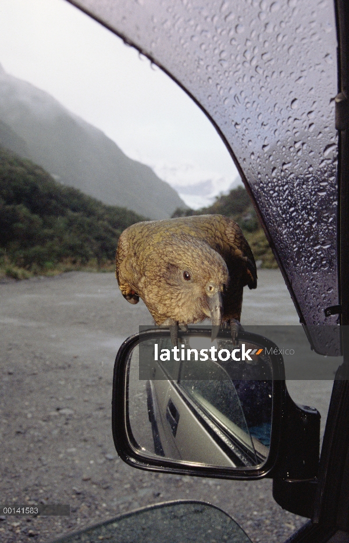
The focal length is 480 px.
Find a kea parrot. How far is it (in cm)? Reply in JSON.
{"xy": [187, 270], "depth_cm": 62.6}
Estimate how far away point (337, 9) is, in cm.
32.5
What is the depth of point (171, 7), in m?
0.36
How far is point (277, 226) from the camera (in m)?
0.48
